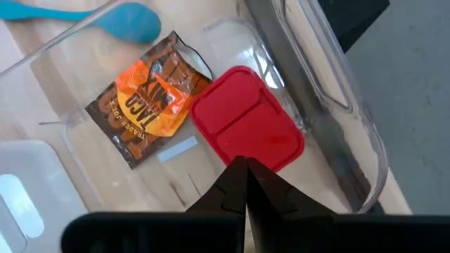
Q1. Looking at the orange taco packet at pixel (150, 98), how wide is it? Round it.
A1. 7 centimetres

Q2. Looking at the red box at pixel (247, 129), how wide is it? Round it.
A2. 6 centimetres

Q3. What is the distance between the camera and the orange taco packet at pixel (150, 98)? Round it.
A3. 21 centimetres

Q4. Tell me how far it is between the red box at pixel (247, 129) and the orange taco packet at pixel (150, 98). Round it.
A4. 12 centimetres

